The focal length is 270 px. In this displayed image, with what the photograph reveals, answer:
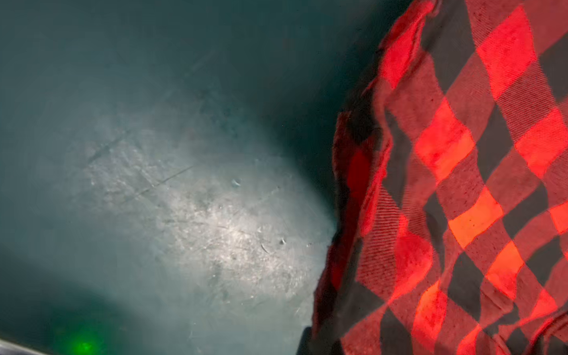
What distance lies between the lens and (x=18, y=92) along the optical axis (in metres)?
0.13

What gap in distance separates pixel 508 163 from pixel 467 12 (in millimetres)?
104

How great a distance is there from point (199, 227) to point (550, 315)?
1.151 feet

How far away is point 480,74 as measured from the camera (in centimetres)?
15.5

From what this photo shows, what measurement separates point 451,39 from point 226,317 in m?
0.21

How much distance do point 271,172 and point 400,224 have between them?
0.09 meters

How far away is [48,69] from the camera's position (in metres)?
0.13

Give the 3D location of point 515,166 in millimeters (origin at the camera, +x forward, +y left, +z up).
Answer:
(179, -173, 8)

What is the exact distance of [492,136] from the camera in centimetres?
17.0

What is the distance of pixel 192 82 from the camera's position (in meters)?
0.14

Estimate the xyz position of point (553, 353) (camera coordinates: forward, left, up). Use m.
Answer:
(0.254, -0.303, -0.185)

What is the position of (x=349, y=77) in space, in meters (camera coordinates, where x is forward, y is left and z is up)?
(0.149, -0.038, 0.052)

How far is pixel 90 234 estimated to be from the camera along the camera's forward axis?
0.508 feet

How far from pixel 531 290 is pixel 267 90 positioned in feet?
0.96

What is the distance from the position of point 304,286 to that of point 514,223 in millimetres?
179

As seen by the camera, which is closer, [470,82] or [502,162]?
[470,82]

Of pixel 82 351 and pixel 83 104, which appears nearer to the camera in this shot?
pixel 83 104

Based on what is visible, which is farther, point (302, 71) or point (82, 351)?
point (82, 351)

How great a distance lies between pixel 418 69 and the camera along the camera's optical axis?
14.6 centimetres

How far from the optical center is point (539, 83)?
0.16 m

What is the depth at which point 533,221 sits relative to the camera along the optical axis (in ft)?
0.65
